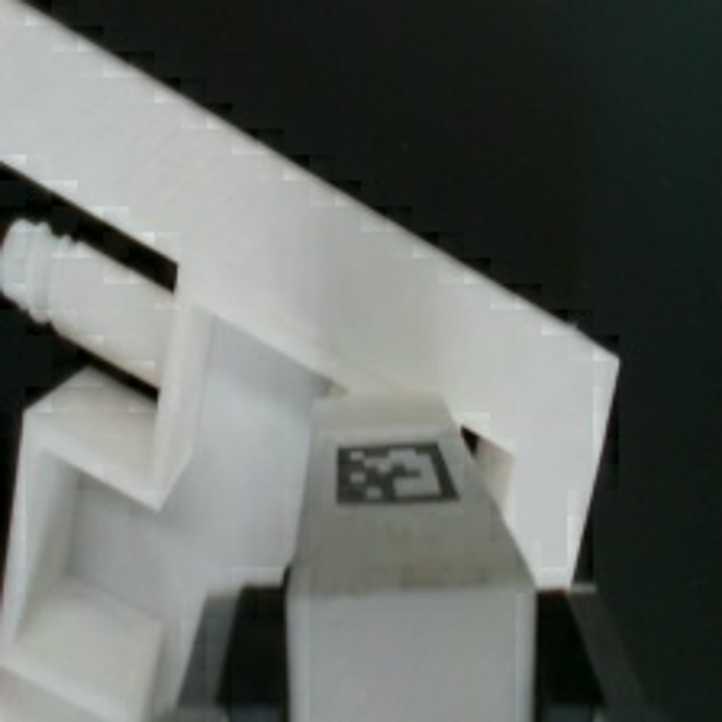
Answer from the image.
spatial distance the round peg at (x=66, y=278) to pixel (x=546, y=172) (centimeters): 13.0
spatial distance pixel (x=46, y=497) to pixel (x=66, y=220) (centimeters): 4.3
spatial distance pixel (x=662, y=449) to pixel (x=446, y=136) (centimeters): 8.4
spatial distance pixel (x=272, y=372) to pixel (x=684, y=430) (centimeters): 12.4
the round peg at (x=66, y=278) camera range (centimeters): 13.1
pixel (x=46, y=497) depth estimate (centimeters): 13.4
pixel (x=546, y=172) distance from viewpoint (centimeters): 14.5
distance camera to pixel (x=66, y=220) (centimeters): 14.3
